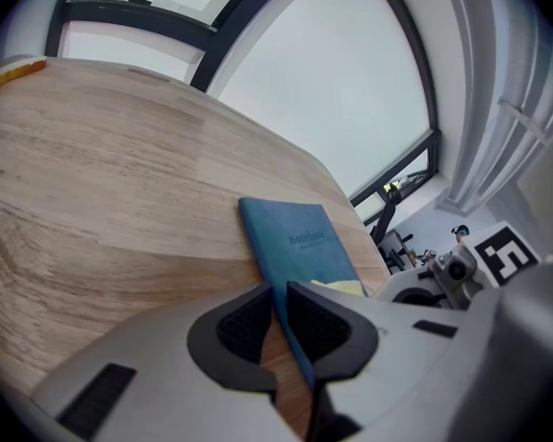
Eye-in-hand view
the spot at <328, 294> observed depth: 8.6 centimetres.
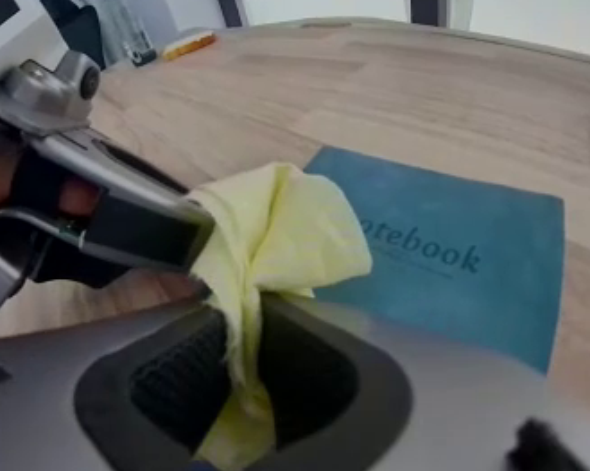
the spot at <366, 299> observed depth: 11.9 centimetres.
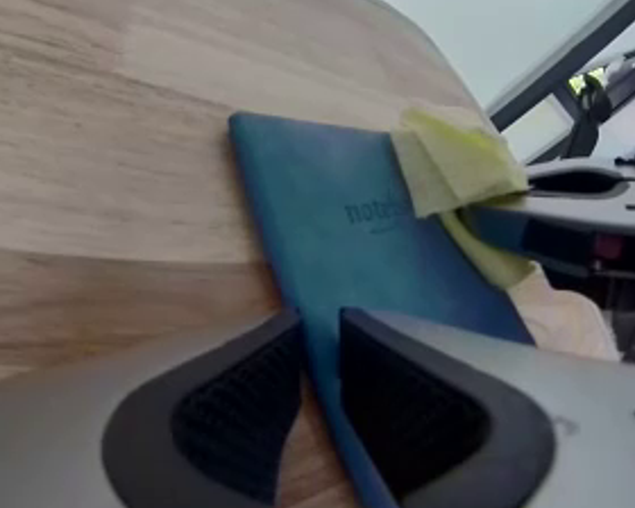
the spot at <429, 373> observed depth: 7.7 centimetres.
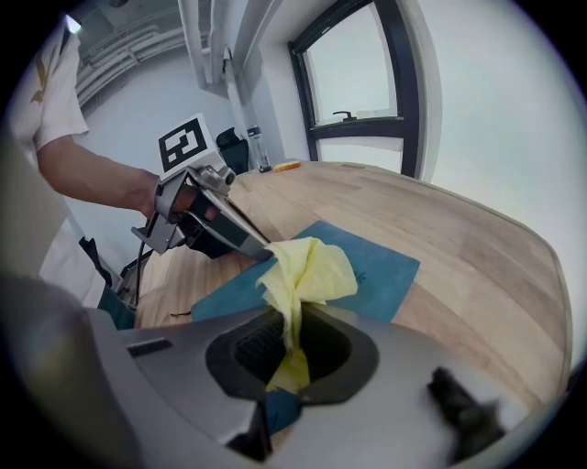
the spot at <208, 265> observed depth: 19.5 centimetres.
